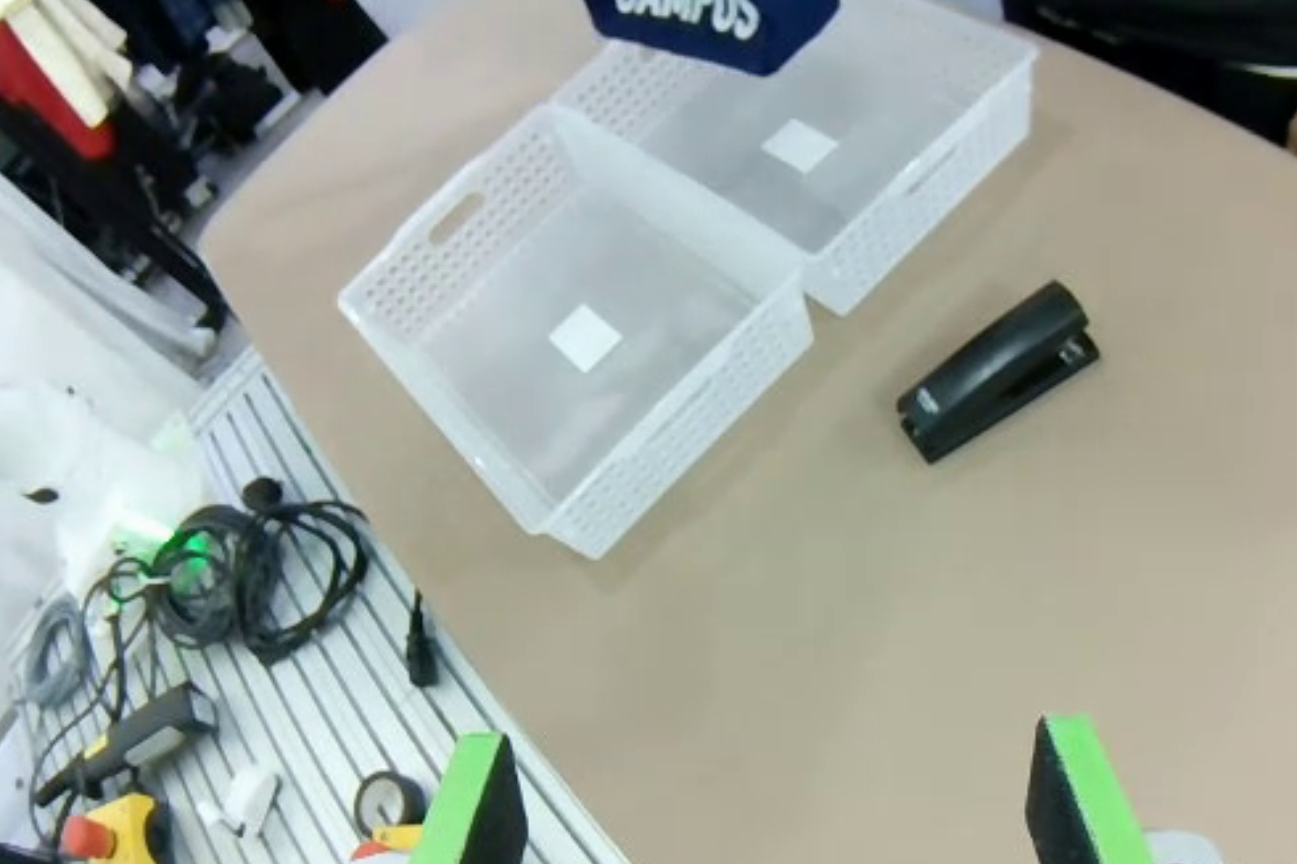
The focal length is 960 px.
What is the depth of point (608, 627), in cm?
54.7
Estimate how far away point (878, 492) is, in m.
0.532
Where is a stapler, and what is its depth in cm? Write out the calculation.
Position in the image: (999, 371)
Edge pixels: (904, 428), (1085, 313)
Span in pixels = sqrt((1085 - 904)**2 + (428 - 313)**2) = 214 px
True span ~ 11.6 cm
Distance = focal length * true span / span in pixels = 960 * 11.6 / 214 = 52.0 cm
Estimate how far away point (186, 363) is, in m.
2.204
